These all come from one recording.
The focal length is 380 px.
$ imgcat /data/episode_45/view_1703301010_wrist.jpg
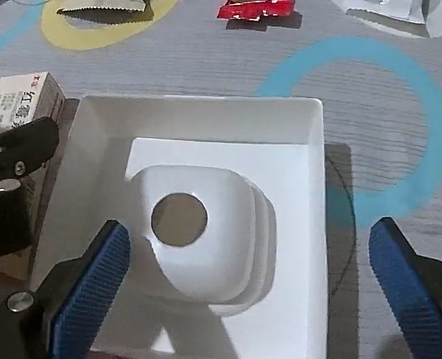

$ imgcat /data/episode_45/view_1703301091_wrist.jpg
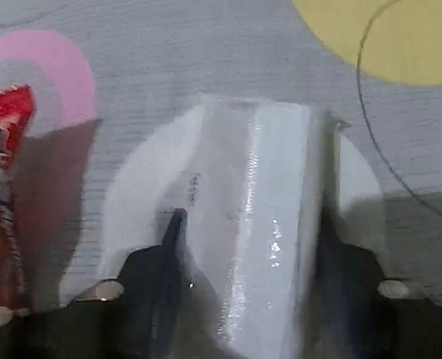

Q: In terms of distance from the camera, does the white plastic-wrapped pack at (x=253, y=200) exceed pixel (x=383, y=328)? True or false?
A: True
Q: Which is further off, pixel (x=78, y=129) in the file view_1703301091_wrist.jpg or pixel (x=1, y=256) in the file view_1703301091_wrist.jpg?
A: pixel (x=78, y=129) in the file view_1703301091_wrist.jpg
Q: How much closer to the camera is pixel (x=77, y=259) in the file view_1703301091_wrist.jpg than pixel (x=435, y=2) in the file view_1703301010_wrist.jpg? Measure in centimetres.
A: 7
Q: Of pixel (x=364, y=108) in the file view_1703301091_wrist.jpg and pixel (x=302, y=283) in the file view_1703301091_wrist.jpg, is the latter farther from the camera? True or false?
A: False
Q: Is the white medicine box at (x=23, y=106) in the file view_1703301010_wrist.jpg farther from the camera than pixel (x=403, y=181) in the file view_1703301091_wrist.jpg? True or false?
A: True
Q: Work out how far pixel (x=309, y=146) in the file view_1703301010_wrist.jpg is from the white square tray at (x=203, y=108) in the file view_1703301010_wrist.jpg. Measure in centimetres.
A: 5
